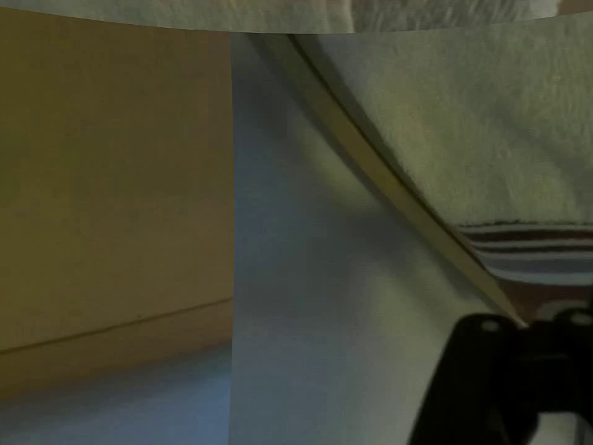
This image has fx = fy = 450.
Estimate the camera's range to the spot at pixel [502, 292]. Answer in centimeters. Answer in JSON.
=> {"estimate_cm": 18.3}
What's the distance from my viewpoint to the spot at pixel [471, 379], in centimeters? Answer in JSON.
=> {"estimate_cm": 9.3}
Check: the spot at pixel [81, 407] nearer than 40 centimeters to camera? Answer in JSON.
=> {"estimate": true}
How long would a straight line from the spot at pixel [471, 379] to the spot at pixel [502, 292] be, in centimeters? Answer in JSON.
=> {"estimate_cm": 10.2}
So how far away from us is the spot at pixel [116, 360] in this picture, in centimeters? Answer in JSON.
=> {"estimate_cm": 19.4}
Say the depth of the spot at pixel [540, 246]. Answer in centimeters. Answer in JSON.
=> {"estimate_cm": 16.3}
